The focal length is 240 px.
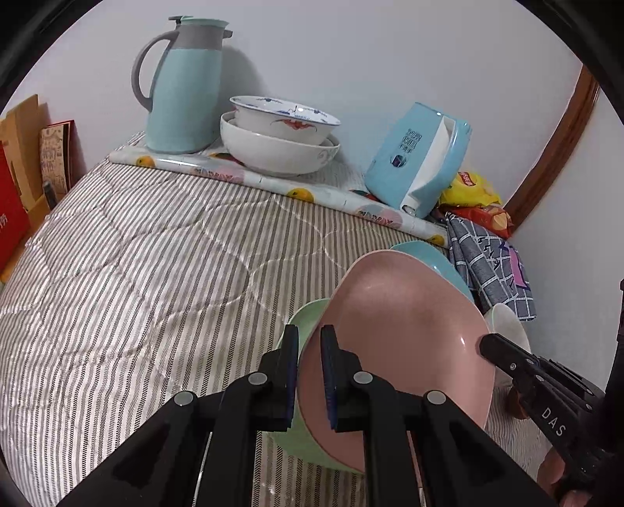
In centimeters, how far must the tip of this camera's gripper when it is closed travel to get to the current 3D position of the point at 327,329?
2.1

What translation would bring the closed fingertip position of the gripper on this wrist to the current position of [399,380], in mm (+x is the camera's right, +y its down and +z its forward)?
(63, 41, 15)

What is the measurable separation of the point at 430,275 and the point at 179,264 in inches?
8.98

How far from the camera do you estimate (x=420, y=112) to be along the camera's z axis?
0.299 meters

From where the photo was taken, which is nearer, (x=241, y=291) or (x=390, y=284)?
(x=390, y=284)

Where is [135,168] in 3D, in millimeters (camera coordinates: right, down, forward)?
(-269, -159, 275)

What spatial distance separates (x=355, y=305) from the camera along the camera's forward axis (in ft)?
0.504

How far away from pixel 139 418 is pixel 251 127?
0.348 metres

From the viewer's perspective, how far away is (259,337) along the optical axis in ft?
0.658

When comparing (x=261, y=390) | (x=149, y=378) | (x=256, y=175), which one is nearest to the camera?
(x=261, y=390)

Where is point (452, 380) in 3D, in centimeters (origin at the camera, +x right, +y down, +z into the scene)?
(11.4, 8.6, 14.9)

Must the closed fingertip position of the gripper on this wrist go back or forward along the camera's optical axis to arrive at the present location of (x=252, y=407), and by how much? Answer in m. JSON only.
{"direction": "back", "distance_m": 0.064}

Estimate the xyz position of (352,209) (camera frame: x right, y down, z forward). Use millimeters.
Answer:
(65, -90, 338)

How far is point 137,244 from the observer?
0.211 m

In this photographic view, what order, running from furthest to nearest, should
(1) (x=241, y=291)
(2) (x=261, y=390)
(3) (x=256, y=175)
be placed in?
1. (3) (x=256, y=175)
2. (1) (x=241, y=291)
3. (2) (x=261, y=390)

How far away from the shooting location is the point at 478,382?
5.36 inches

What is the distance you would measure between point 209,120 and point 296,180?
186mm

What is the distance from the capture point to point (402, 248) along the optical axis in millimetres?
306

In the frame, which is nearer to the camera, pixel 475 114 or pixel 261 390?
pixel 261 390

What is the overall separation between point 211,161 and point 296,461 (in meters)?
0.368

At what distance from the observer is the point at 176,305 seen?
190 millimetres

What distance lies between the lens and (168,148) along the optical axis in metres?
0.303

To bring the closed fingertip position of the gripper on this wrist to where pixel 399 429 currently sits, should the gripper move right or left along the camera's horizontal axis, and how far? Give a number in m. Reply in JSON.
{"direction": "right", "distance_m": 0.026}

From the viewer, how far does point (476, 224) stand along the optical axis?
363 mm

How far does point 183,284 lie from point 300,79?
0.410 m

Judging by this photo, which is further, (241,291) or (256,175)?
(256,175)

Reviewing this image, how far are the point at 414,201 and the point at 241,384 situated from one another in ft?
1.257
